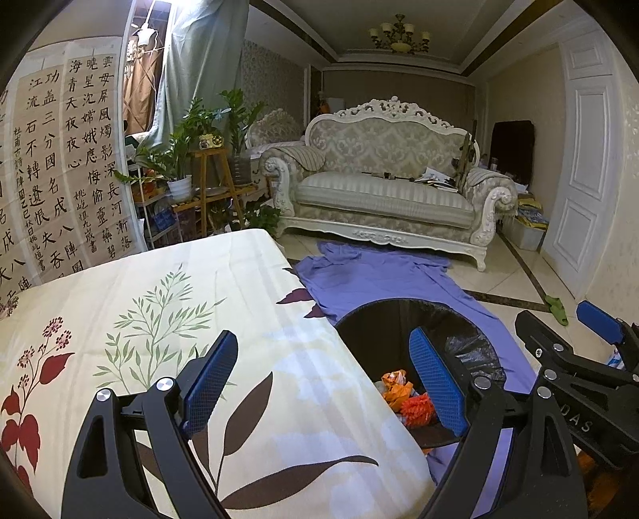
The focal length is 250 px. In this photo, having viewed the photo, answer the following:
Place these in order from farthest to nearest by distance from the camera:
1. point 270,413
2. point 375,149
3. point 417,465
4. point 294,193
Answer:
point 375,149, point 294,193, point 270,413, point 417,465

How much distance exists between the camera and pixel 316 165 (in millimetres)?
1949

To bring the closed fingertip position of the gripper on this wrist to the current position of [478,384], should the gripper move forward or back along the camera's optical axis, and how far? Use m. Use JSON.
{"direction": "back", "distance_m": 0.065}

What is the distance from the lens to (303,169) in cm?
173.4

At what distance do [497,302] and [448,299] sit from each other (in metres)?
0.38

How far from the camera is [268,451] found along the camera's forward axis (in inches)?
5.80

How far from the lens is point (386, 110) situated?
1.91 meters

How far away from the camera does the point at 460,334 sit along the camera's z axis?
36.8cm

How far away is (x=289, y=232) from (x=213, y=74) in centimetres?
142.2

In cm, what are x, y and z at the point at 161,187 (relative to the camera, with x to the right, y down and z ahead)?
(-104.4, -52.6, 127.8)

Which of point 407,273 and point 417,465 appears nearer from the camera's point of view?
point 417,465

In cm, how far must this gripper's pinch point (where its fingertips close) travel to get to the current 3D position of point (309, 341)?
12.8

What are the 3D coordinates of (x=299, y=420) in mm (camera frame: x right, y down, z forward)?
(-19, 125, 174)

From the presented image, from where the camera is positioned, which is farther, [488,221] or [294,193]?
[294,193]

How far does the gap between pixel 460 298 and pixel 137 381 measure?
147.1cm

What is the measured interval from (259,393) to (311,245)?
5.301ft

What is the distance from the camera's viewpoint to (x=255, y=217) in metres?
1.61

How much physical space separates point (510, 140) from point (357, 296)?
3341 millimetres

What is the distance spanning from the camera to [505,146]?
2514mm

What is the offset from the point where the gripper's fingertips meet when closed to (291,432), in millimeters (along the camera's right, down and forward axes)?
(-25, 97, 33)

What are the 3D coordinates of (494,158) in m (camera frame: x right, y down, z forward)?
(2.562, -1.647, 2.725)

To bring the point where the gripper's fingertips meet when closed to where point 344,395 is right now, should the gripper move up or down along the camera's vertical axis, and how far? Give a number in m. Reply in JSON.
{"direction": "down", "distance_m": 0.078}

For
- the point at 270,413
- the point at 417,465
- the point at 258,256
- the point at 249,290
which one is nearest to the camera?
the point at 417,465

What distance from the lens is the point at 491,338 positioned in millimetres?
979

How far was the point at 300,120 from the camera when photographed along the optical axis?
13.641ft

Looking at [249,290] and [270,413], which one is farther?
[249,290]

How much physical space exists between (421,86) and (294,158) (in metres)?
4.30
